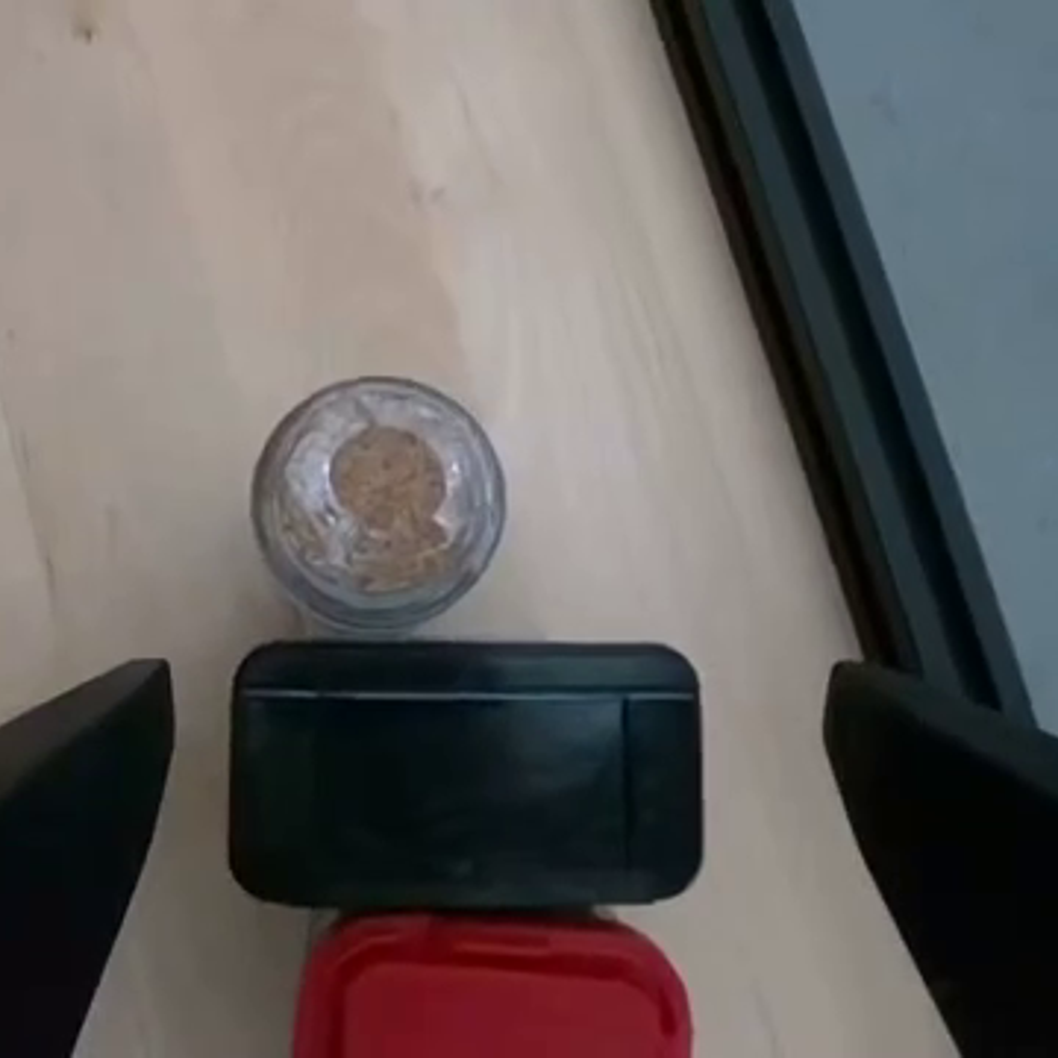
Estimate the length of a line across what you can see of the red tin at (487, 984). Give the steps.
Real span ≈ 4.6 cm
Edge pixels: (304, 984), (683, 984)
Apparent span = 683 − 304 = 379 px
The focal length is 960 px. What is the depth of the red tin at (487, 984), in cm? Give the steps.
Depth = focal length × real span ÷ apparent span = 960 × 4.6 ÷ 379 = 11.7 cm
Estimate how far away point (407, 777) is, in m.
0.11
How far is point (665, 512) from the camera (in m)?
0.20
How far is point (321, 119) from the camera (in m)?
0.21
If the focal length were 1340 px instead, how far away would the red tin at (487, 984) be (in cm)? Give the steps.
Depth = focal length × real span ÷ apparent span = 1340 × 4.6 ÷ 379 = 16.3 cm
